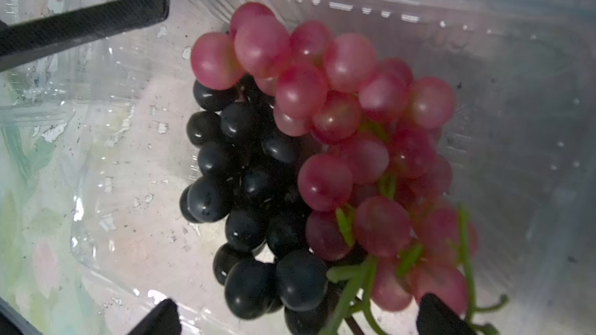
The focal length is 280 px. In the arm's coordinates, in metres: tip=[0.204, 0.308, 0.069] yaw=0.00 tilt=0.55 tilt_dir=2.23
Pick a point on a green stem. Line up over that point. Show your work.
Green stem: pixel (369, 264)
Where the gripper would land: (290, 305)
Offset right in the image ≈ 0.025 m
Offset up in the image ≈ 0.015 m
Image right, in the arm's axes = (cos(yaw), sin(yaw)) = (cos(0.00), sin(0.00)) = (1.000, 0.000)
Image up, in the arm's axes = (-sin(yaw), cos(yaw)) = (0.000, 1.000)
Move = offset right * image right + offset up * image up = 0.025 * (1.000, 0.000) + 0.015 * (0.000, 1.000) = (0.025, 0.015) m
Target = tip + move = (0.204, 0.308) + (0.025, 0.015) = (0.229, 0.323) m
Length of the move = sqrt(0.025^2 + 0.015^2) = 0.029 m
Lined up before the move (within 0.02 m)? 0.029 >= 0.02, so no
